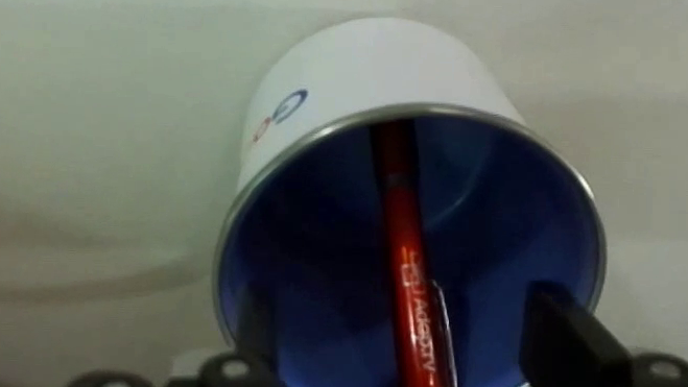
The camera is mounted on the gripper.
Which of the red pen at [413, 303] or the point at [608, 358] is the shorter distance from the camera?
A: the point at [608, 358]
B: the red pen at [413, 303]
A
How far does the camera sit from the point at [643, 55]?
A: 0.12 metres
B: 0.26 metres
B
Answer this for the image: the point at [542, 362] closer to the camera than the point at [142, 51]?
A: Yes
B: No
A
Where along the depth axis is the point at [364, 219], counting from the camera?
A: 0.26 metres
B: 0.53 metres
A
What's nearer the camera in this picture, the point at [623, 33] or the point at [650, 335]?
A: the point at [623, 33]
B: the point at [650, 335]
A
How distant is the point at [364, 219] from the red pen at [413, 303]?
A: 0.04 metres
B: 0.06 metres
B
